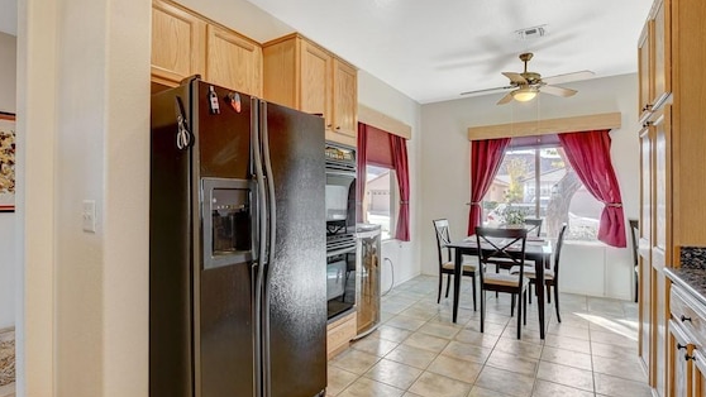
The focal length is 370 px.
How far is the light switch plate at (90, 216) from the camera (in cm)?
144.4
